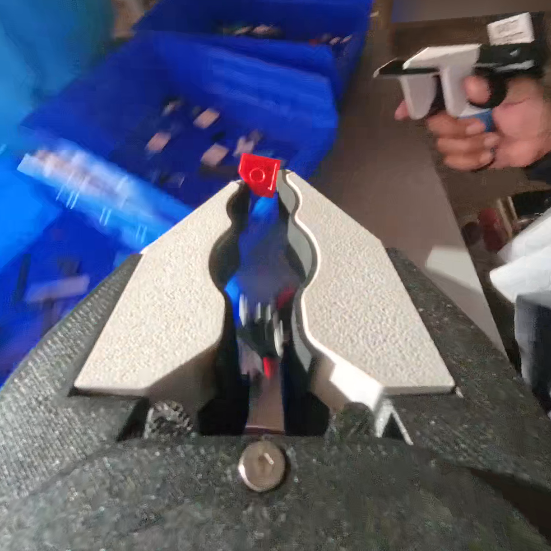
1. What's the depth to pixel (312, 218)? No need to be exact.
Pixel (312, 218) sits about 11 centimetres away.
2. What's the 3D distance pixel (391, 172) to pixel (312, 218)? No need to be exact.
roughly 36 centimetres
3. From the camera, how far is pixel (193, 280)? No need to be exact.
Somewhere near 9 centimetres.
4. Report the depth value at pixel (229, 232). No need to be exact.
10 centimetres or so.
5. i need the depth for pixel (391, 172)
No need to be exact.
About 42 centimetres from the camera.
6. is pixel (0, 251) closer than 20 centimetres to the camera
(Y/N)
N
